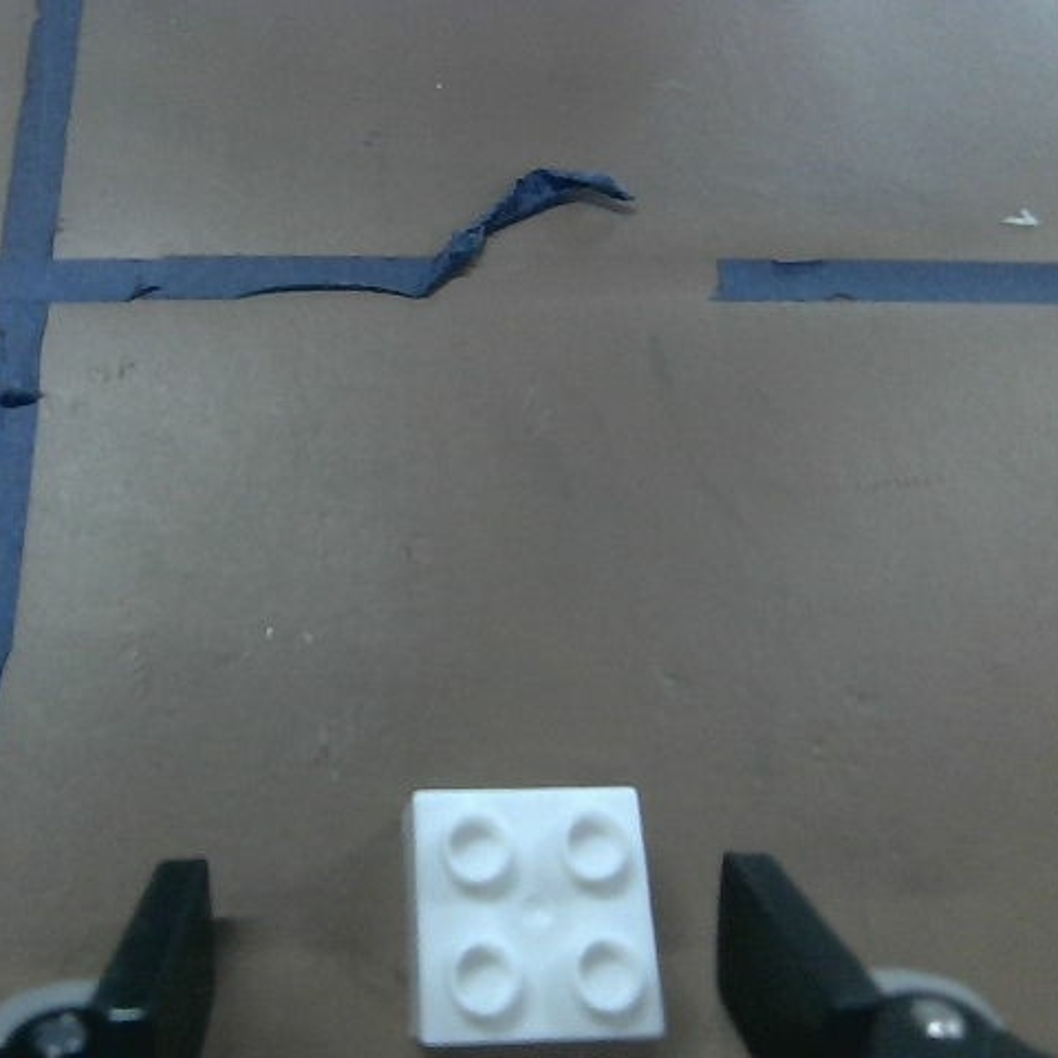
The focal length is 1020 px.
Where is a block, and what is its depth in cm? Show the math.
Location: (530, 891)
Edges: (413, 919), (649, 911)
Apparent size = √((649 − 413)² + (919 − 911)²) = 236 px
True size ≈ 3.2 cm
Depth = focal length × true size ÷ apparent size = 1020 × 3.2 ÷ 236 = 13.8 cm
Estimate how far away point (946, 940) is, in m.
0.157
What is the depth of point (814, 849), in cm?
16.2
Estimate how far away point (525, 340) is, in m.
0.197
